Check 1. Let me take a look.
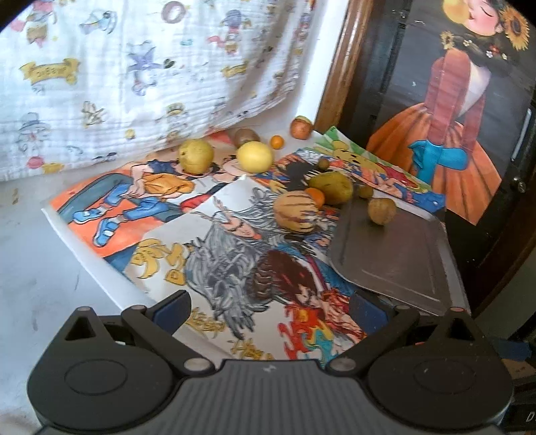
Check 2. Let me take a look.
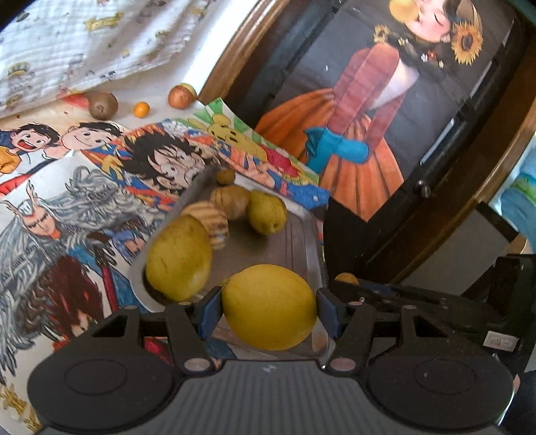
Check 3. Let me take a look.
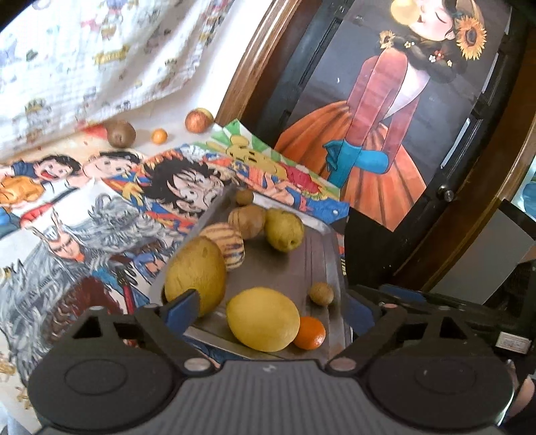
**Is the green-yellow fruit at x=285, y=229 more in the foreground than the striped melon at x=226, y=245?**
No

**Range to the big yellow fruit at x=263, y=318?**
18.4 centimetres

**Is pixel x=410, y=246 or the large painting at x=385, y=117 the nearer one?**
The large painting at x=385, y=117

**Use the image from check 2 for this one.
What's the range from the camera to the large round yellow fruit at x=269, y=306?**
12.0 centimetres

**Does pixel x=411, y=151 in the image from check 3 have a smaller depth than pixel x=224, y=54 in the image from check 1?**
No

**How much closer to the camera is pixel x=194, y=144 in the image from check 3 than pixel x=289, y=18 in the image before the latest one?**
10.8 centimetres

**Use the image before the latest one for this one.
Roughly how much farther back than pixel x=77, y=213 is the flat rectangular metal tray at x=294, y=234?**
19.4 centimetres

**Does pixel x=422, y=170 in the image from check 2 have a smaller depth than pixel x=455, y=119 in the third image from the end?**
No

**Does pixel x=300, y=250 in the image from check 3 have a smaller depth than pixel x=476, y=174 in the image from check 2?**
Yes

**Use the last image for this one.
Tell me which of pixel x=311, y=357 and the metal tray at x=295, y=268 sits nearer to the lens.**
Pixel x=311, y=357

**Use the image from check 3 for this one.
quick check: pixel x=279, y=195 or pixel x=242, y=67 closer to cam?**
Pixel x=279, y=195

